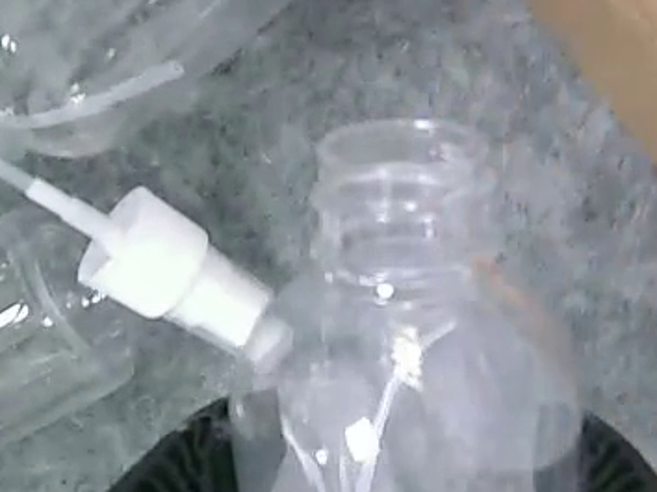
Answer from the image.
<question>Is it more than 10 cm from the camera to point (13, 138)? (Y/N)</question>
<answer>Y</answer>
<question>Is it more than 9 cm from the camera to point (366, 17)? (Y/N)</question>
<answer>Y</answer>
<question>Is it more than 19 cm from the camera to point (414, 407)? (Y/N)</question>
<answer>N</answer>
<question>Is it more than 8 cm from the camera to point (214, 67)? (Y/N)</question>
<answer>Y</answer>
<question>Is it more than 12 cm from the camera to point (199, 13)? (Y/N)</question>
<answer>Y</answer>
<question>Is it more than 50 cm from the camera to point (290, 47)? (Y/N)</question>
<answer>N</answer>
